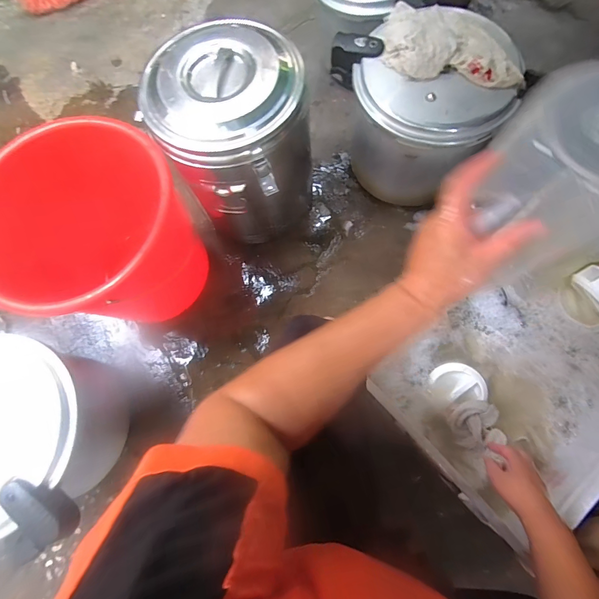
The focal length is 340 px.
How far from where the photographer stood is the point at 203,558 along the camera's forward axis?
0.156 metres

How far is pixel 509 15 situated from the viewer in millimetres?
1100

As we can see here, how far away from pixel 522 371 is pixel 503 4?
1216 millimetres

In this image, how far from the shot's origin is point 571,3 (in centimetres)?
109.9

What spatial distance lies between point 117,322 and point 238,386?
0.764 m

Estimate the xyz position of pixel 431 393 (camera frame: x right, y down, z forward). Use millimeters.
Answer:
(292, 208, 747)

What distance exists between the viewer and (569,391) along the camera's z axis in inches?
29.30

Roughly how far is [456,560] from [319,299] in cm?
65.7

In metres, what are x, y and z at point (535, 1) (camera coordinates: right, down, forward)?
(0.759, -0.960, 1.090)

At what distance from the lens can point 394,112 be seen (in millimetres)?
688

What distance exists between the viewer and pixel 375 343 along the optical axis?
0.317 meters

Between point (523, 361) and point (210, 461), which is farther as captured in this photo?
point (523, 361)

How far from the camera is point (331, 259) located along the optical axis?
0.925 m

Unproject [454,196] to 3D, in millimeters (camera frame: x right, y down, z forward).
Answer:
(136, -90, 296)

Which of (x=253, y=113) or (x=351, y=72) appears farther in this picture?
(x=351, y=72)

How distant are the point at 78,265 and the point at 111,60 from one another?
84.3cm

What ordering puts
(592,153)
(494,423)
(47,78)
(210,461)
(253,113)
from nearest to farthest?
(210,461) → (592,153) → (253,113) → (494,423) → (47,78)

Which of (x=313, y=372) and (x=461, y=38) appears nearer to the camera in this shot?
(x=313, y=372)

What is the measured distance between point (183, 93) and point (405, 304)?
0.582m

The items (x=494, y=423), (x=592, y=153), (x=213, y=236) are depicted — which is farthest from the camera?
(x=213, y=236)

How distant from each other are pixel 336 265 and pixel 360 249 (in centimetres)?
7.9

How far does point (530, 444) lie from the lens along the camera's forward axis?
71.9 centimetres

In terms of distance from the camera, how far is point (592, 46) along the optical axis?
102.5cm
